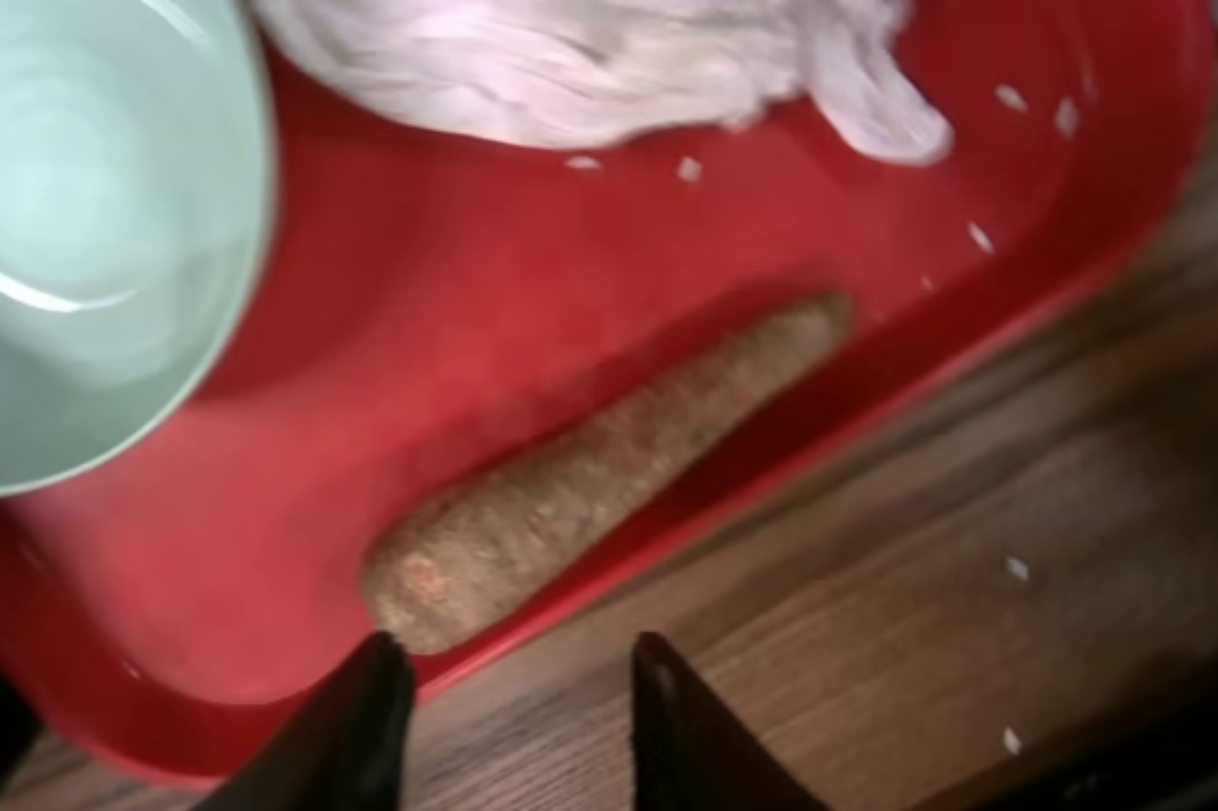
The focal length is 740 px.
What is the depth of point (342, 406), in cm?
17.4
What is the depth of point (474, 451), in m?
0.177
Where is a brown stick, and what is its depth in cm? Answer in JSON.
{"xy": [483, 544], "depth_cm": 15.0}
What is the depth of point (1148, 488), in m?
0.186
